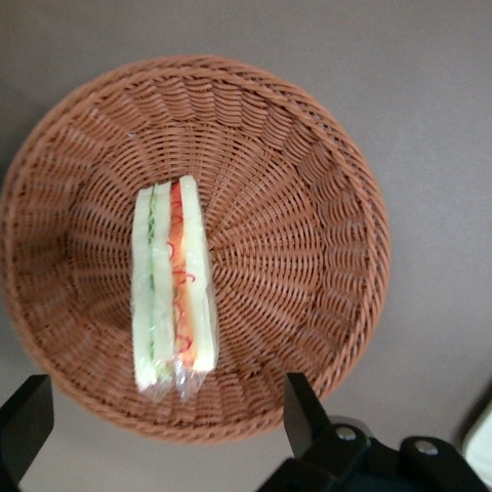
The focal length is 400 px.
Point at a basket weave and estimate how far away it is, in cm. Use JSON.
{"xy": [295, 212], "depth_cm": 31.8}
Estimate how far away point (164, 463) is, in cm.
38.9
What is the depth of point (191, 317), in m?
0.242
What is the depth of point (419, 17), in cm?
30.0
